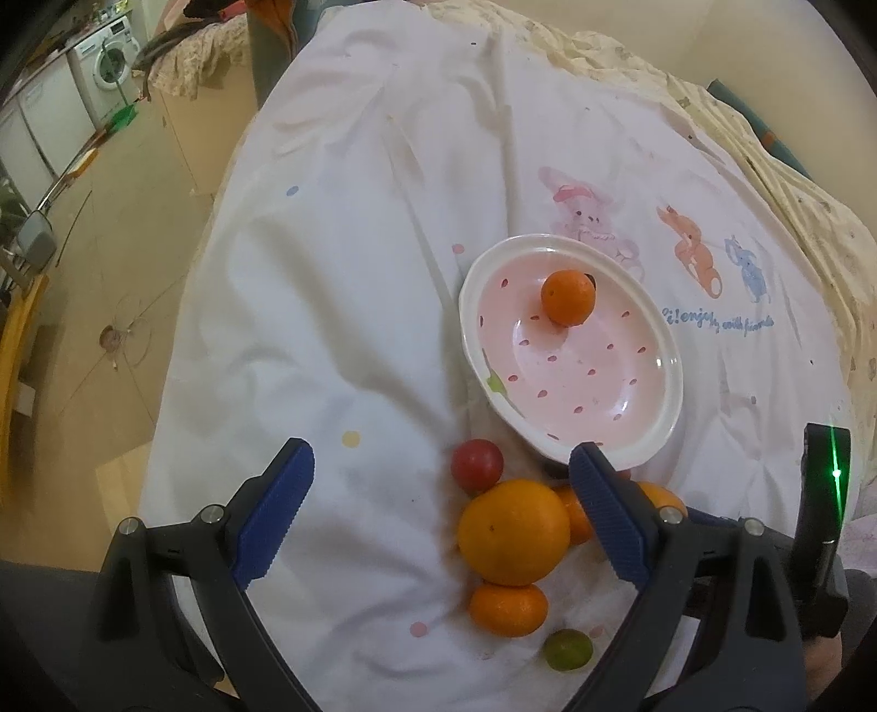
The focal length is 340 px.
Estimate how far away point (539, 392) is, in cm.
23.0
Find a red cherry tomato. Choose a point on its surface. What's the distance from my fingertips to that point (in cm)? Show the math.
Where the fingertips would meet: at (439, 440), depth ≈ 13.1 cm
Red cherry tomato: at (476, 463), depth ≈ 18.1 cm
Forward = object depth − fingertip depth = 18.1 − 13.1 = 5.0 cm
Right of the fingertips ≈ 2.0 cm
Down from the fingertips ≈ 2.7 cm
Distance = √(forward² + right² + down²) = √(5.0² + 2.0² + 2.7²) = 6.0 cm
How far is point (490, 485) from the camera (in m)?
0.18
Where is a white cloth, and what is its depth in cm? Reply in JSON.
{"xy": [409, 142], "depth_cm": 28.9}
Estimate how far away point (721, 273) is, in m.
0.33
